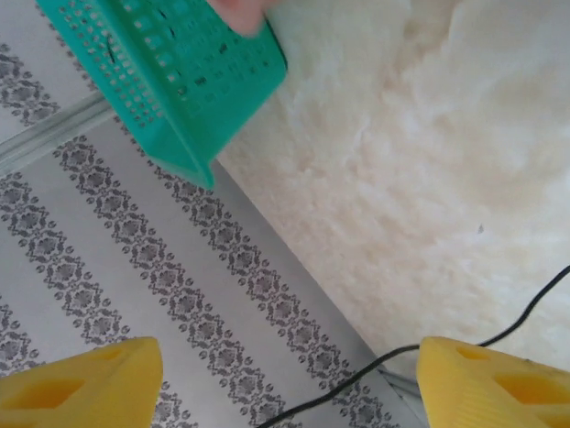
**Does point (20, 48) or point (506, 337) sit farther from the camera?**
Point (20, 48).

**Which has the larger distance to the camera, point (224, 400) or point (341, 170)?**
Point (224, 400).

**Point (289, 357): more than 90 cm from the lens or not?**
No.

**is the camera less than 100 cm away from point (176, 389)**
Yes.

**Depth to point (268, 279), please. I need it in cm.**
Approximately 68.5 cm.

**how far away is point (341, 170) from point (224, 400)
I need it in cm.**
Approximately 49.8 cm.

